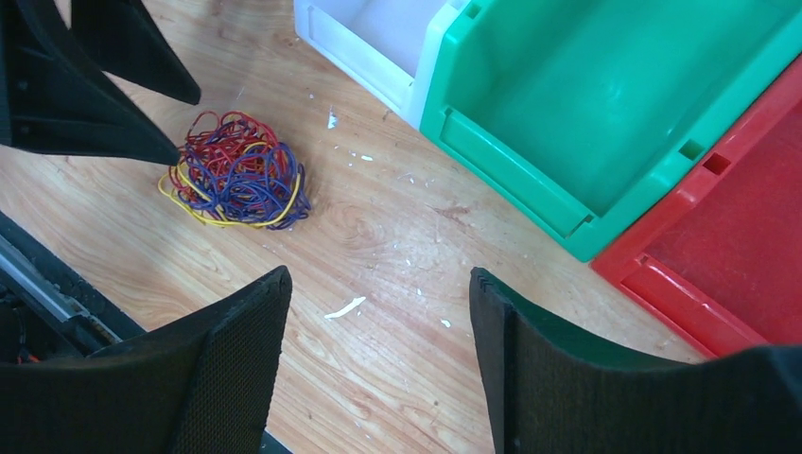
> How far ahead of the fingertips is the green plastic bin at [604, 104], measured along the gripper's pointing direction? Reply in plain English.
Along the tool axis, the green plastic bin at [604, 104] sits beyond the tool tip by 12.9 cm.
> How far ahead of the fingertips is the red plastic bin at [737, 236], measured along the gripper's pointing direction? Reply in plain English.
Along the tool axis, the red plastic bin at [737, 236] sits beyond the tool tip by 5.1 cm.
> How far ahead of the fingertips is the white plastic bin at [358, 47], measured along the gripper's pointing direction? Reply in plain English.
Along the tool axis, the white plastic bin at [358, 47] sits beyond the tool tip by 16.5 cm.
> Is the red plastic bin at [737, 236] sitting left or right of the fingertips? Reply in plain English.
To center on the red plastic bin at [737, 236], the arm must translate right.
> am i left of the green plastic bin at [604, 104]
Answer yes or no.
Yes
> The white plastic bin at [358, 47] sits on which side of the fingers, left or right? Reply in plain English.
With the gripper as reference, the white plastic bin at [358, 47] sits to the left.
